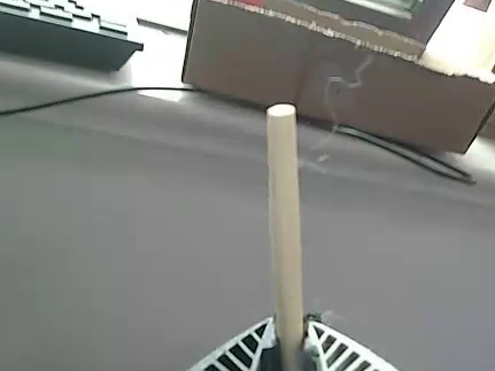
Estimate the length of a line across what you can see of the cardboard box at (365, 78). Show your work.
Real size ~ 18.1 cm
Edge pixels: (191, 28), (488, 114)
Size in pixels = sqrt((488 - 191)**2 + (114 - 28)**2) = 309 px
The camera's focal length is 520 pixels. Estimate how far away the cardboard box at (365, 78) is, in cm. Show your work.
Depth = focal length * real size / size in pixels = 520 * 18.1 / 309 = 30.5 cm
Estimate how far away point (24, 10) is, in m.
0.264
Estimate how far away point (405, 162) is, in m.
0.327
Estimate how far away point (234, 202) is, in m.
0.353
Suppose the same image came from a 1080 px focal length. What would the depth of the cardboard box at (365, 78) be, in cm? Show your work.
Depth = focal length * real size / size in pixels = 1080 * 18.1 / 309 = 63.3 cm
